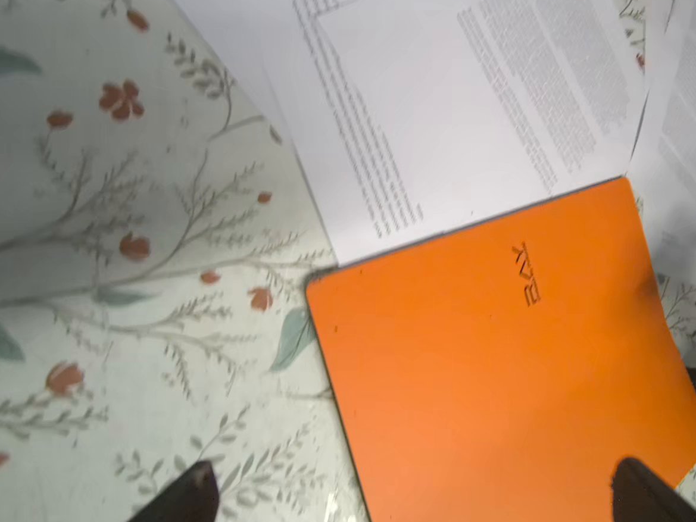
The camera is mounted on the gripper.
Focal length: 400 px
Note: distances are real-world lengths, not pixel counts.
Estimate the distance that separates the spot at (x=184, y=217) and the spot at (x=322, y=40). Straight line: 120 millimeters.
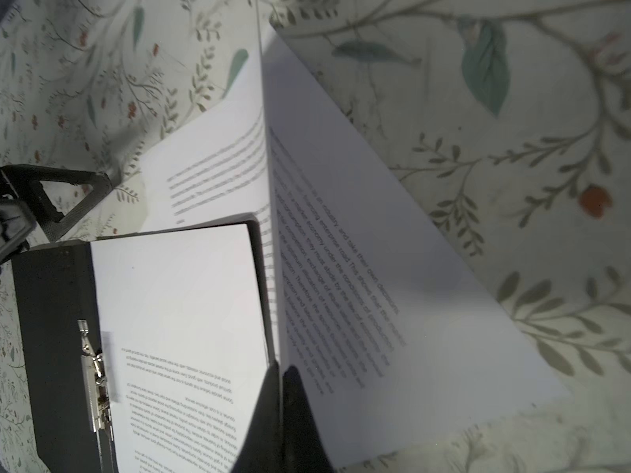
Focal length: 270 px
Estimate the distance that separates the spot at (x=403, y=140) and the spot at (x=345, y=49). Straight line: 53 millimeters.
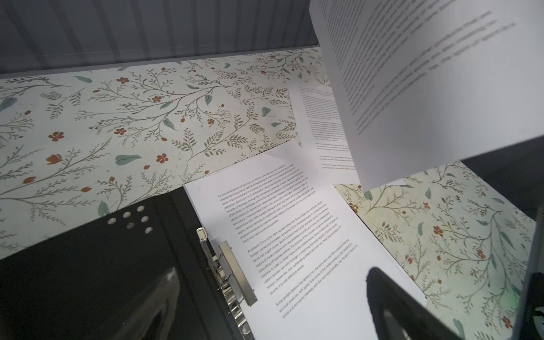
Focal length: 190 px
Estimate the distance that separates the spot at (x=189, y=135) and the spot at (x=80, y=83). Straight line: 212 millimeters.
